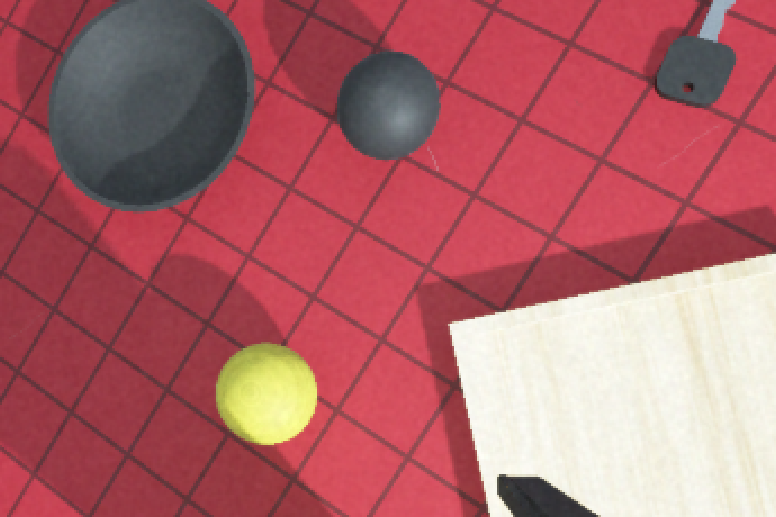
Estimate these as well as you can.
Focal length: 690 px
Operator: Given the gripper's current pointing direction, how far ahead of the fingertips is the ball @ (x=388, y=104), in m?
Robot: 0.132 m
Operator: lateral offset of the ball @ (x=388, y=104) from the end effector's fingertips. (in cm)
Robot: right 4.8 cm
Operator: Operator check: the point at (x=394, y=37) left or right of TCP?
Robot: right
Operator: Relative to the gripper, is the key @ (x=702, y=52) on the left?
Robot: no
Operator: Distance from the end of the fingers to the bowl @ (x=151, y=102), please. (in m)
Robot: 0.228 m
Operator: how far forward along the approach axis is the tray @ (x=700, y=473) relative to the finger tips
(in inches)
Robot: 3.9 in
